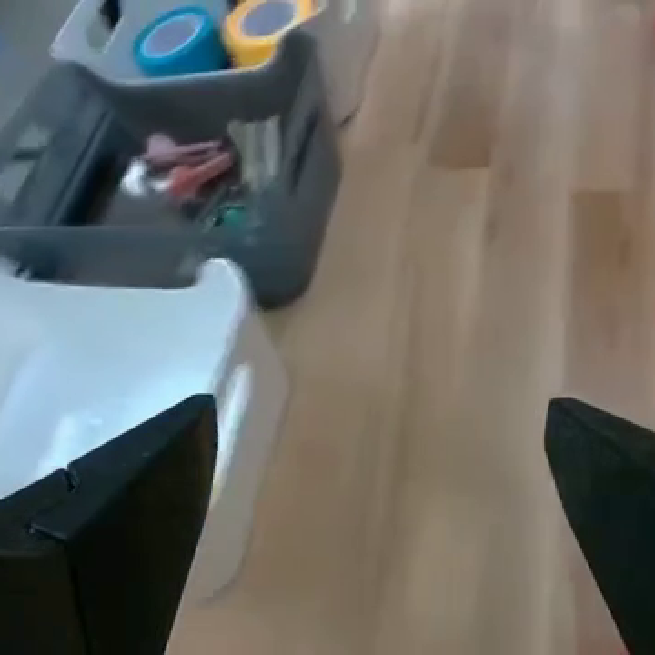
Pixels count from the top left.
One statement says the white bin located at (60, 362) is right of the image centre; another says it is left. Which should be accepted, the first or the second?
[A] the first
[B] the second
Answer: B
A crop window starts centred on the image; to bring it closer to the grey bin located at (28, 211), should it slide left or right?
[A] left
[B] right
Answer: A
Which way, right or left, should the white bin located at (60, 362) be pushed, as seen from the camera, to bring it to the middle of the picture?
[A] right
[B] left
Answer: A
